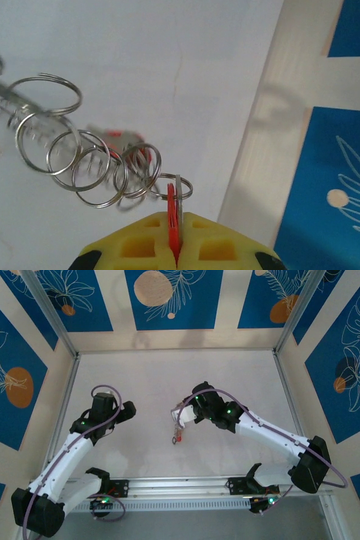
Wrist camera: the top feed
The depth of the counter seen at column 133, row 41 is 295 millimetres.
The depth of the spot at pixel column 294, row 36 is 622 millimetres.
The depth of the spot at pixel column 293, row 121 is 565 millimetres.
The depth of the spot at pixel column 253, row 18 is 520 millimetres.
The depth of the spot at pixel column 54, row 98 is 235 millimetres.
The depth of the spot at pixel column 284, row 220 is 518 millimetres.
